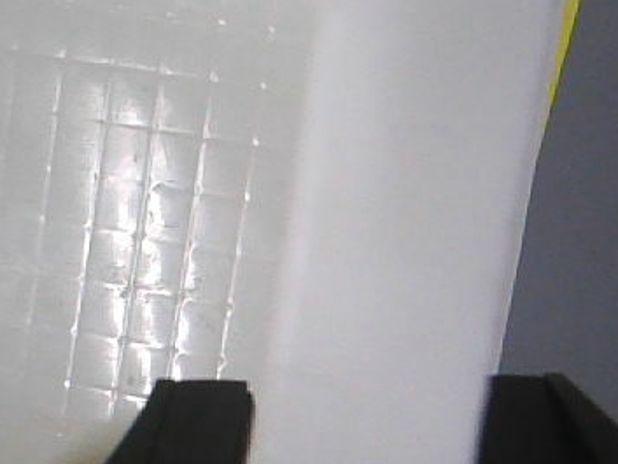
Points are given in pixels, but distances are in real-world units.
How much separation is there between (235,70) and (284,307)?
19.3 cm

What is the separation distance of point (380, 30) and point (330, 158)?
1.9cm

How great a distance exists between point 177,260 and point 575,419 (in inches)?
9.67

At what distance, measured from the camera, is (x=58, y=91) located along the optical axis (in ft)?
1.084

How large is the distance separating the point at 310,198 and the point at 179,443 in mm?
45

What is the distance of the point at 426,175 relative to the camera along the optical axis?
0.383 ft

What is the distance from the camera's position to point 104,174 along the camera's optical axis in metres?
0.332

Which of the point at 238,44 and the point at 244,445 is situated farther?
the point at 238,44

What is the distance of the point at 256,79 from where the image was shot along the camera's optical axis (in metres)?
0.307

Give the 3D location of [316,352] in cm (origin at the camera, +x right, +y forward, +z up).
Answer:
(0.1, 12.4, -1.7)

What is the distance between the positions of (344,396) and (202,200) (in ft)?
0.686

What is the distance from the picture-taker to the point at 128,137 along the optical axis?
0.325 metres

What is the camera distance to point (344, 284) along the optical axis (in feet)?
0.395

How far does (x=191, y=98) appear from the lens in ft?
1.033

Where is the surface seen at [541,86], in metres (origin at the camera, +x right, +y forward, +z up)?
(0.035, 0.126, 0.022)

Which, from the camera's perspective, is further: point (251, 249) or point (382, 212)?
point (251, 249)

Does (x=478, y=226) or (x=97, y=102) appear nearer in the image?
(x=478, y=226)

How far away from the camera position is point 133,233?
0.333 meters

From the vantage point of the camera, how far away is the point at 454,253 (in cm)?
12.1

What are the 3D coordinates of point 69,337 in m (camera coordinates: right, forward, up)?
(-0.093, 0.345, -0.041)
